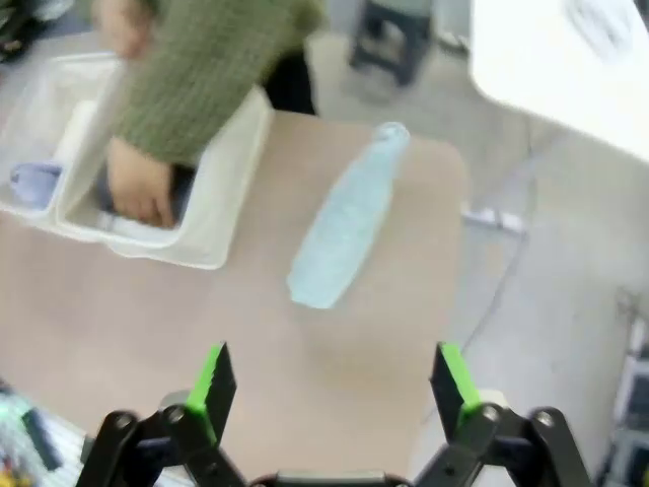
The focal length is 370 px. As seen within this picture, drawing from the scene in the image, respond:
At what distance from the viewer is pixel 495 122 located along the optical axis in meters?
1.542

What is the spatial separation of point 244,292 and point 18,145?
0.504 m

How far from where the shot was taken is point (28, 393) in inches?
18.84

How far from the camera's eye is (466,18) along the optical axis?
5.077ft

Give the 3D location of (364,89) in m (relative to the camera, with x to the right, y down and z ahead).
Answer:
(0.184, -0.760, 1.598)

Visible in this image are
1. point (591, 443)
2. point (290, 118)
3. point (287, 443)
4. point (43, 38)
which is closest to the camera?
point (287, 443)

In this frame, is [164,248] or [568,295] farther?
[568,295]

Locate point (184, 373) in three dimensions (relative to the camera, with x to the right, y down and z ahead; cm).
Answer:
(-20.3, 17.4, 48.3)

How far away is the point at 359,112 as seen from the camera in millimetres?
1573

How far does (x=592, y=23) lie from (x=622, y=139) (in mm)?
352

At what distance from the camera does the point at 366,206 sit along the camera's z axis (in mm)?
378

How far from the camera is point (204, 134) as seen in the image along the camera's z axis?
37.1cm

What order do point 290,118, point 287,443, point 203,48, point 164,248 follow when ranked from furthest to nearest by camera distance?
point 290,118, point 287,443, point 164,248, point 203,48

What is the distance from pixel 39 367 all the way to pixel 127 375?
0.207 meters

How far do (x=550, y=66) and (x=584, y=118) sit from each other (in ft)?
0.436

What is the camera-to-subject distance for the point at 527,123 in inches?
60.44

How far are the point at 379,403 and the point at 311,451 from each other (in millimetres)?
117

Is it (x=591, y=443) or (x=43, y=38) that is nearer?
(x=591, y=443)

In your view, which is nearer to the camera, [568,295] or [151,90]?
[151,90]

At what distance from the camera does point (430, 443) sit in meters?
1.278

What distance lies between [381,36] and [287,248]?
1622 mm

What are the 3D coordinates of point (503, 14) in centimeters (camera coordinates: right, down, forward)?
(39.6, -52.8, 62.6)

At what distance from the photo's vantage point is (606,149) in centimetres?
150.2
